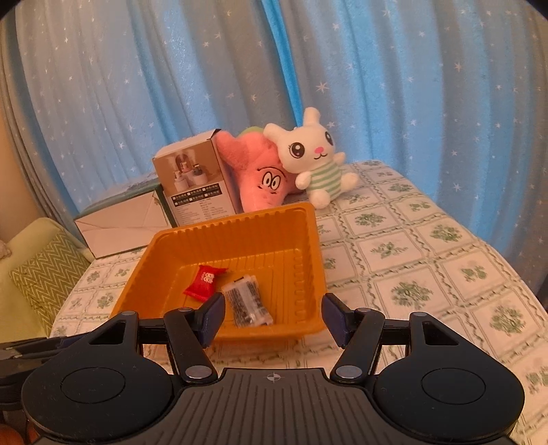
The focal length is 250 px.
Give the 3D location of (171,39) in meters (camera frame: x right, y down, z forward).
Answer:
(-0.305, -0.592, 0.550)

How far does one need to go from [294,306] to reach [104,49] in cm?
99.1

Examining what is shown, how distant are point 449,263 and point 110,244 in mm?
691

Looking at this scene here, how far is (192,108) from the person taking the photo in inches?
27.22

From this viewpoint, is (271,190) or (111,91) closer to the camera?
(271,190)

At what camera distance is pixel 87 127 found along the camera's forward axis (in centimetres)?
79.1

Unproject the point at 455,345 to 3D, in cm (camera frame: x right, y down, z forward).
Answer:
(5.8, 3.5, 6.1)

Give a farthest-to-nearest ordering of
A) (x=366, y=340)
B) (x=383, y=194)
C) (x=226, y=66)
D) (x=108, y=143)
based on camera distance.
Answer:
(x=108, y=143) > (x=226, y=66) > (x=383, y=194) > (x=366, y=340)

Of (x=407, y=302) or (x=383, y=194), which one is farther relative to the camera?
(x=383, y=194)

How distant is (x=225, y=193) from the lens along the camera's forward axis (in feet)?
1.674

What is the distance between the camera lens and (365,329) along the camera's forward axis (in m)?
0.078

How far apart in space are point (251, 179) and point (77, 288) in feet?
1.599

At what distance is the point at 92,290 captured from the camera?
0.448 meters

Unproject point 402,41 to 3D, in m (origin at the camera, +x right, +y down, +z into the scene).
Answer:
(0.346, -0.522, 0.466)

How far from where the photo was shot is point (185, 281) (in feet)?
1.316

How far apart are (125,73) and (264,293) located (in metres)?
0.850

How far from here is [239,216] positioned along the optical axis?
0.390 meters

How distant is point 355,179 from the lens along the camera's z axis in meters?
0.474

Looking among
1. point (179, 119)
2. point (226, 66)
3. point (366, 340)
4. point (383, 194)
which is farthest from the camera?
point (179, 119)

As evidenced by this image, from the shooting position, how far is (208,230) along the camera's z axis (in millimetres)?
402

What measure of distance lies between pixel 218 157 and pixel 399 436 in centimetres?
50.6

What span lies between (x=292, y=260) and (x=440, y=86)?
64.9cm

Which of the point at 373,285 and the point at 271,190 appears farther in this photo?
the point at 271,190
